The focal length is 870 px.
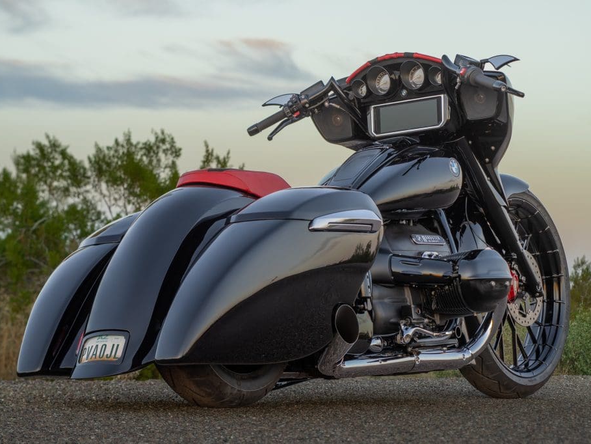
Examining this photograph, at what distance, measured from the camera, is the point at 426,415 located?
427 cm

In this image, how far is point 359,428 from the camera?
3714 mm

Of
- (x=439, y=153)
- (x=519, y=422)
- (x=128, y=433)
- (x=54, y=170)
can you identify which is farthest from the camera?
(x=54, y=170)

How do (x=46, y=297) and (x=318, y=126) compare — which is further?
(x=318, y=126)

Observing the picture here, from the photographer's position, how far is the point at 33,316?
14.2 ft

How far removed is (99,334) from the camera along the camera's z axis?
12.6 feet

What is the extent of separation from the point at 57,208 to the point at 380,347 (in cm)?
1584

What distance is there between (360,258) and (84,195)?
654 inches

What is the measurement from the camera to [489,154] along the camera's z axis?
5535 mm

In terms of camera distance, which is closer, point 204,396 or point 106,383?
point 204,396

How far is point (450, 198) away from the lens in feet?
16.2

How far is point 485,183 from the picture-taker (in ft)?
18.0

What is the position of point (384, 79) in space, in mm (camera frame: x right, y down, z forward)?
(531, -847, 5202)

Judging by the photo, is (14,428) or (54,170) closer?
(14,428)

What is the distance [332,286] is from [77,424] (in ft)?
4.10

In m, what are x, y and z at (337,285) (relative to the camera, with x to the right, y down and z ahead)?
(0.19, 0.29, 3.97)

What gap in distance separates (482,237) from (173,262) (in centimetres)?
223

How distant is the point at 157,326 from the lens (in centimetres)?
380

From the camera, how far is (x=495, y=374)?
17.9 ft

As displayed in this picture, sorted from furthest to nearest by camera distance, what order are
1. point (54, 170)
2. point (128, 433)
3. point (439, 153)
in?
point (54, 170) → point (439, 153) → point (128, 433)

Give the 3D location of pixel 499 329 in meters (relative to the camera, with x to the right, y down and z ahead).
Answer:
(1.32, 0.70, 5.64)

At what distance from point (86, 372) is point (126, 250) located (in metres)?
0.58

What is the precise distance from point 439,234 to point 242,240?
1644 millimetres
